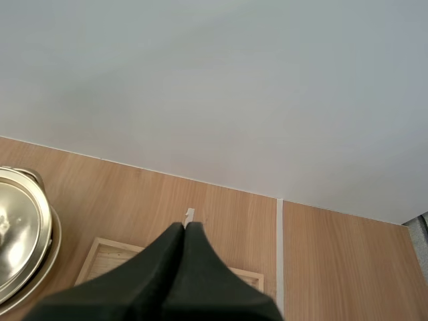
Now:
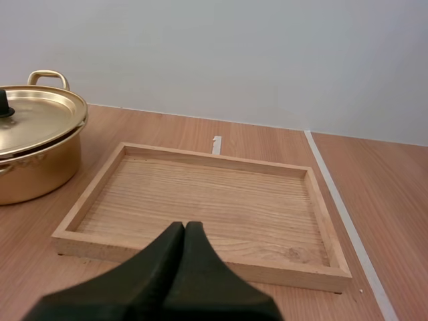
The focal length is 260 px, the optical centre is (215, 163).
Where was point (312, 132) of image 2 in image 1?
[285, 200]
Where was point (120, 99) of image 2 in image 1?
[99, 153]
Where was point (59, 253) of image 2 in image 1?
out of view
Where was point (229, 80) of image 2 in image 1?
[206, 157]
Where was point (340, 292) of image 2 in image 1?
out of view
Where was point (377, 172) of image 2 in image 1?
[328, 262]
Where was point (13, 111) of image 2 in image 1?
out of view
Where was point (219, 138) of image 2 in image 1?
[192, 211]
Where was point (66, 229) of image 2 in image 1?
out of view
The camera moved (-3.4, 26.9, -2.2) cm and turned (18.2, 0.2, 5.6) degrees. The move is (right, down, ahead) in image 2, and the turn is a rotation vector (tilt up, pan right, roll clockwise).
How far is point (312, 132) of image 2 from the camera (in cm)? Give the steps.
In image 1: (285, 200)
Lens distortion: small
Corrected for the turn = (285, 200) rotated by (-18.2, -0.2, -5.6) degrees = (299, 283)
Shift in y = 283 - 132 = 151 px
Pixels from centre = 283 - 163 = 120 px
Depth = (focal length × move down - pixels from centre × move ahead) / shift = (260 × 26.9 - 120 × (-2.2)) / 151 = (6994 - (-264)) / 151 = 7258 / 151 = 48.1 cm
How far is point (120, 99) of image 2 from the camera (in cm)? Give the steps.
In image 1: (99, 153)
Lens distortion: small
Corrected for the turn = (99, 153) rotated by (-18.2, -0.2, -5.6) degrees = (96, 250)
Shift in y = 250 - 99 = 151 px
Pixels from centre = 250 - 163 = 87 px
Depth = (focal length × move down - pixels from centre × move ahead) / shift = (260 × 26.9 - 87 × (-2.2)) / 151 = (6994 - (-191.4)) / 151 = 7185.4 / 151 = 47.6 cm
